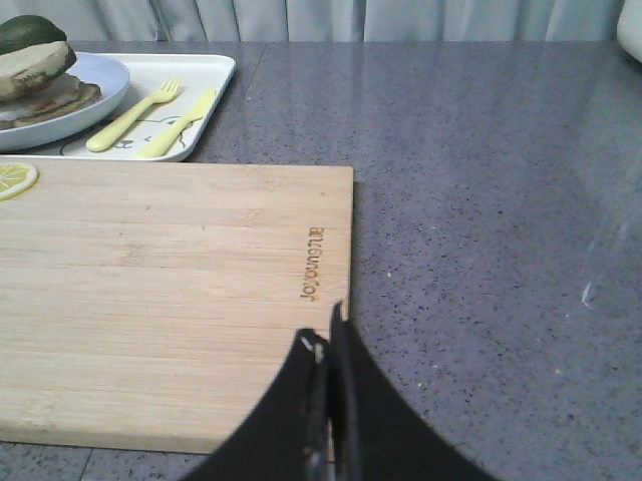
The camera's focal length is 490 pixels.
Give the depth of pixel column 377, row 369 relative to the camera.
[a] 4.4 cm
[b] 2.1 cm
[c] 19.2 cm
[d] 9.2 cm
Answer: d
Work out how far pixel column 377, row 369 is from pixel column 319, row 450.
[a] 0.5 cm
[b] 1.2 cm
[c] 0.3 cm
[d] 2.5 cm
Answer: d
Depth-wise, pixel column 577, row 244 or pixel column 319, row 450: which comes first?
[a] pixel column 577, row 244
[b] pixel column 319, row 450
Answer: b
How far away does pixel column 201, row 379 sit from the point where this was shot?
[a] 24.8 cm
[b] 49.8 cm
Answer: a
